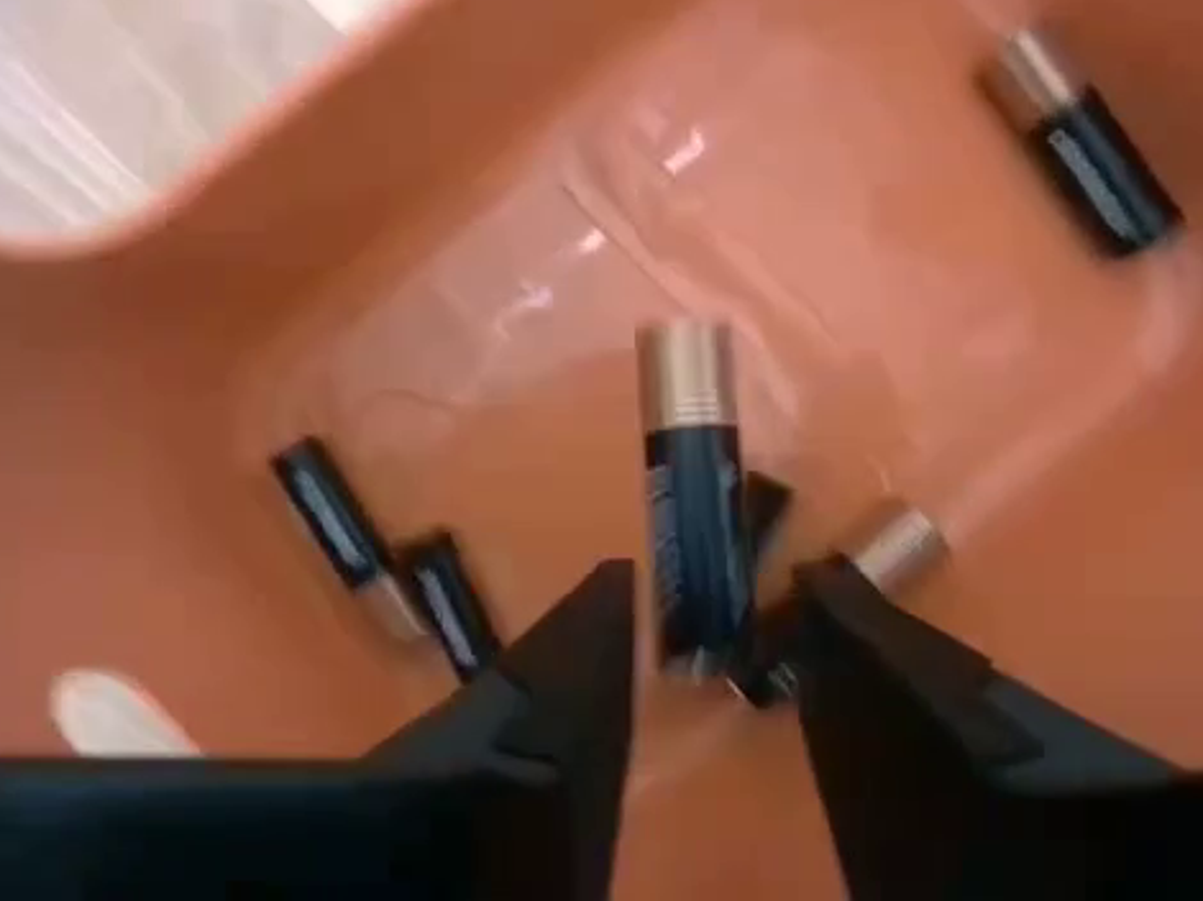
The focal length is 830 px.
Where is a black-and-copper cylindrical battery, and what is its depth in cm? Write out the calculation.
Position in the image: (1053, 106)
Edges: (1008, 42), (1151, 245)
Size in the image = √((1151 - 1008)² + (245 - 42)²) = 248 px
Actual size ≈ 4.6 cm
Depth = focal length × actual size / size in the image = 830 × 4.6 / 248 = 15.4 cm
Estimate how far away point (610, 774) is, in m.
0.080
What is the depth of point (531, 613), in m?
0.163
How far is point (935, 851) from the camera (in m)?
0.065
